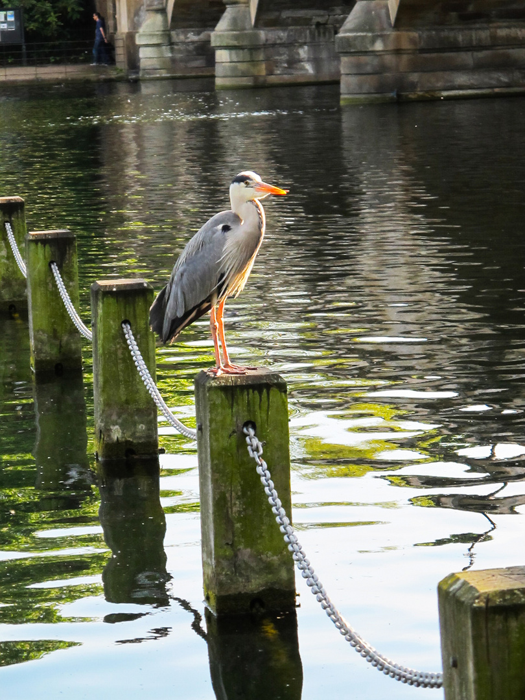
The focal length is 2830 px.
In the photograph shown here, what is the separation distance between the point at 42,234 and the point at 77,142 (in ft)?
127

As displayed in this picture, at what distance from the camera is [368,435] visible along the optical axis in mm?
14273

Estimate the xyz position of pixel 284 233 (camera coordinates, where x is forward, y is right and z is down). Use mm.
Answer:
(29891, 237, -1231)

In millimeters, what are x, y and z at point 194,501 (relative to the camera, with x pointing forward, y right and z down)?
(12516, -303, 670)

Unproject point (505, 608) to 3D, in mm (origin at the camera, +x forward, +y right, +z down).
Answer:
(5848, 502, 536)

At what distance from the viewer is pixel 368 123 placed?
55.7m

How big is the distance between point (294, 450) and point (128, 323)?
4.28 feet

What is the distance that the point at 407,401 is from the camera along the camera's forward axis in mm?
15508

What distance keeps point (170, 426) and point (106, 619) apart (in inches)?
210

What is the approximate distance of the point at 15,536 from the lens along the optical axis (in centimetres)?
1176

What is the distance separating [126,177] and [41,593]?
31.6 metres

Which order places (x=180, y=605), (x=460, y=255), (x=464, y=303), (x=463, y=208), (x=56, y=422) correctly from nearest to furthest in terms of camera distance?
(x=180, y=605) < (x=56, y=422) < (x=464, y=303) < (x=460, y=255) < (x=463, y=208)

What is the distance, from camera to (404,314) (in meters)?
20.5

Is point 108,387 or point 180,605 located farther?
point 108,387

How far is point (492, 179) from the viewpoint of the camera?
35.5m

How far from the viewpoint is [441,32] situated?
6612cm

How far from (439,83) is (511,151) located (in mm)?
25228

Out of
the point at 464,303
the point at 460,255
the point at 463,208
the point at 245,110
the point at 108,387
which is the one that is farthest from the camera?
the point at 245,110

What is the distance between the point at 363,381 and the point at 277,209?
709 inches

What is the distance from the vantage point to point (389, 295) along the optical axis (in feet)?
72.3

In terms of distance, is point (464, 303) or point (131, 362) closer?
point (131, 362)

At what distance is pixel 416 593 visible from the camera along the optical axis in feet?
33.2

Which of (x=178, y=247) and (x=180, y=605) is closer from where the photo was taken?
(x=180, y=605)
